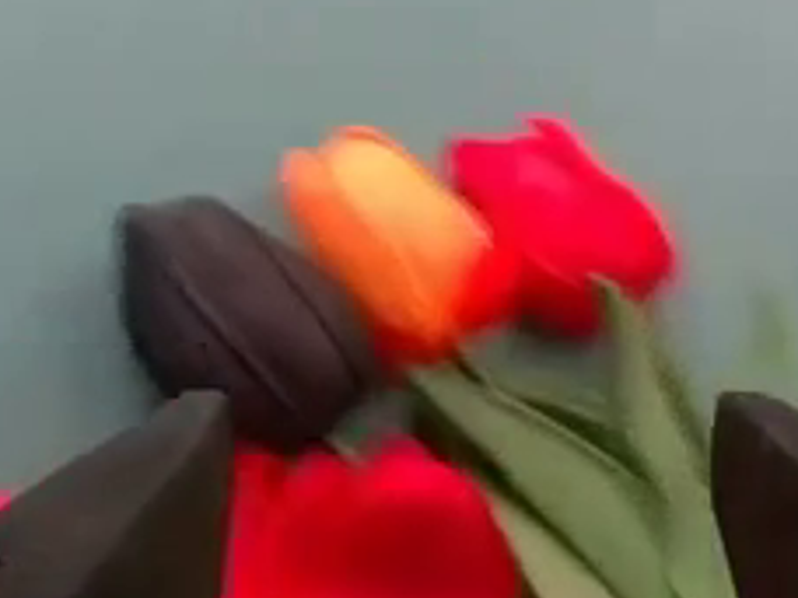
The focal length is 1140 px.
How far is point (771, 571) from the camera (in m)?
0.092
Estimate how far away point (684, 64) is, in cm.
27.4
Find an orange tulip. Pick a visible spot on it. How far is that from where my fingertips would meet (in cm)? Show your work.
Where the fingertips would meet: at (486, 452), depth ≈ 11.0 cm
Orange tulip: at (400, 243), depth ≈ 18.8 cm
Forward = object depth − fingertip depth = 18.8 − 11.0 = 7.8 cm
Right of the fingertips ≈ -0.7 cm
Down from the fingertips ≈ -2.1 cm
Straight-line distance = √(forward² + right² + down²) = √(7.8² + (-0.7)² + (-2.1)²) = 8.1 cm
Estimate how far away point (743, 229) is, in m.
0.260
